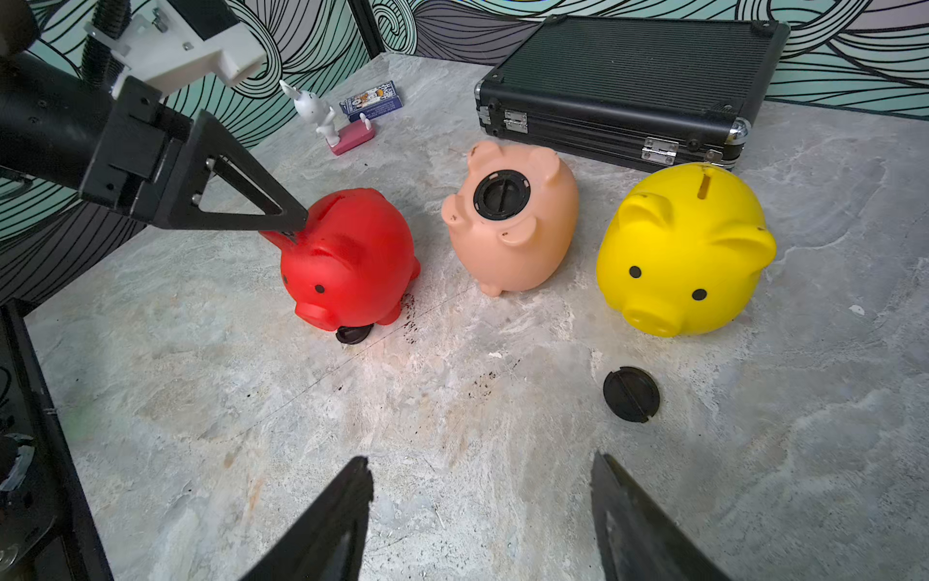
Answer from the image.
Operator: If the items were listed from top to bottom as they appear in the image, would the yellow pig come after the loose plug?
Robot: No.
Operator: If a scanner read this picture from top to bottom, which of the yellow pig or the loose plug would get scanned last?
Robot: The loose plug.
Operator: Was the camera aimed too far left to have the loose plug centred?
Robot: Yes.
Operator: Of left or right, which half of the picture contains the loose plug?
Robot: Right.
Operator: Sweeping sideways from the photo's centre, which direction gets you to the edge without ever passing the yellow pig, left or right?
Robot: Left.
